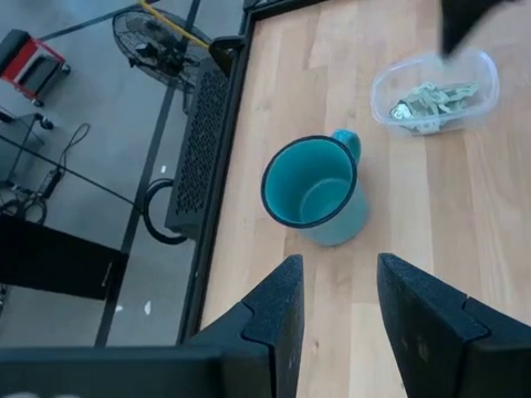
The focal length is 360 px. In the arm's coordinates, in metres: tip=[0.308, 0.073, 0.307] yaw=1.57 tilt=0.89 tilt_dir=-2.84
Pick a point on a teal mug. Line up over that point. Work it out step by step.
Teal mug: pixel (313, 195)
Where the gripper would land: (421, 352)
Gap right in the picture ~ -0.109 m
Gap up in the picture ~ 0.198 m
Picture right, in the arm's axes = (cos(yaw), sin(yaw)) = (cos(1.57), sin(1.57)) = (0.001, 1.000)
Picture up, in the arm's axes = (-sin(yaw), cos(yaw)) = (-1.000, 0.001)
Move = gap right * picture right + gap up * picture up = -0.109 * (0.001, 1.000) + 0.198 * (-1.000, 0.001) = (-0.198, -0.109) m
Goal = tip + move = (0.308, 0.073) + (-0.198, -0.109) = (0.110, -0.036) m
Distance to move = sqrt((-0.198)**2 + (-0.109)**2) = 0.226 m
Already lined up (within 0.02 m)? 0.226 >= 0.02, so no
